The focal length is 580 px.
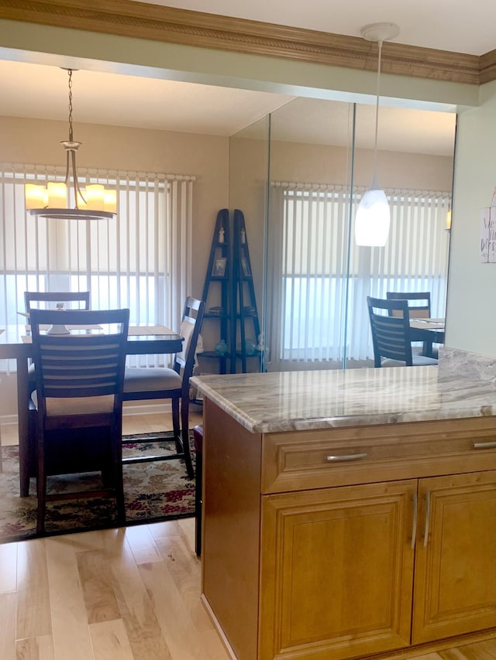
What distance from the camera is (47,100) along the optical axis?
160 inches

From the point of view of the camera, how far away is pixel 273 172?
4.30 metres

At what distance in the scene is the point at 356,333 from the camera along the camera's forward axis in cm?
346

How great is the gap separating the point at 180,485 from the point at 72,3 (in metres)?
2.53

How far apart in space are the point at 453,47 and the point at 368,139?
1.01 metres

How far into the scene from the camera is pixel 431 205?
2.97 m

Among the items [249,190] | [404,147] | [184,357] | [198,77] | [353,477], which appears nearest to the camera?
[353,477]

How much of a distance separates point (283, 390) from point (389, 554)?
64 cm

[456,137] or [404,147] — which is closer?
[456,137]

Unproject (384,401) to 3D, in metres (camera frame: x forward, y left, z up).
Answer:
(1.96, -0.46, -0.24)

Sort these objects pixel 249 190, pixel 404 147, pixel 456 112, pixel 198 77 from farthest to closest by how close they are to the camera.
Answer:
pixel 249 190 → pixel 404 147 → pixel 456 112 → pixel 198 77

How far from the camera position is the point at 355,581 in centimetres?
181

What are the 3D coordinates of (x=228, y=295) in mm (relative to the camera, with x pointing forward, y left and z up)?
(5141, 174, 307)

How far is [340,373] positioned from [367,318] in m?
1.00

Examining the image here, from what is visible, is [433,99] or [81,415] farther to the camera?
[81,415]

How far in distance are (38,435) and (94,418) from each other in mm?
279

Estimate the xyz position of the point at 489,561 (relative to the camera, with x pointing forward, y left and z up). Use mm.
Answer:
(2002, -827, -794)

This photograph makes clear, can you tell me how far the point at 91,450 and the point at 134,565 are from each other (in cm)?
98

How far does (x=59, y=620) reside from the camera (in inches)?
84.5

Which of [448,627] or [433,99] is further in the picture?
[433,99]

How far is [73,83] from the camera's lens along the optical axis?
3596 millimetres

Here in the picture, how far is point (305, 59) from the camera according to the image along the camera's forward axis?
2244mm

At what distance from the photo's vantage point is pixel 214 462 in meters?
2.08
